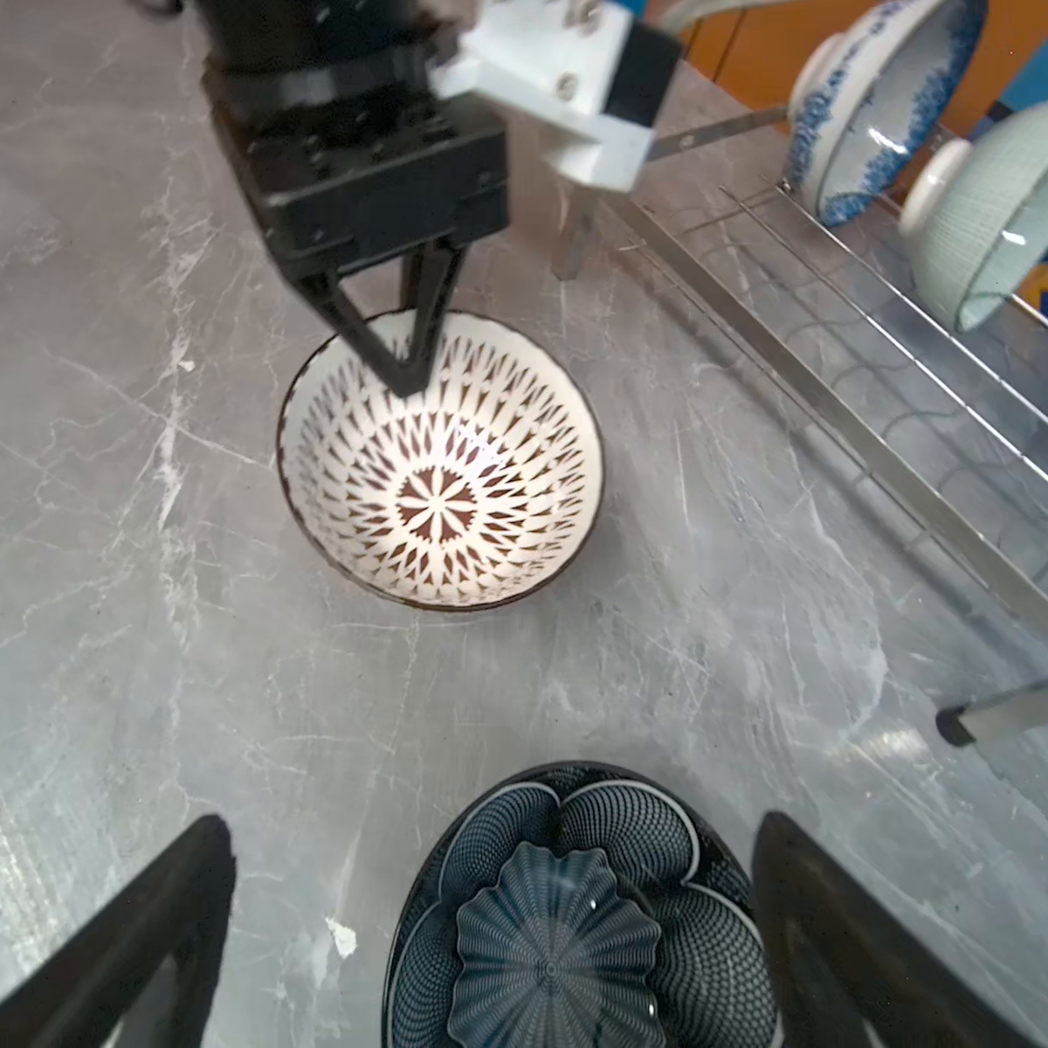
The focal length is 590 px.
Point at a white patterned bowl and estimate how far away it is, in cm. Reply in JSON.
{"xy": [444, 489], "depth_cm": 24.9}
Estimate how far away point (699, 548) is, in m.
0.30
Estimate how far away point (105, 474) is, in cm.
26.4
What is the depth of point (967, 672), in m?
0.29
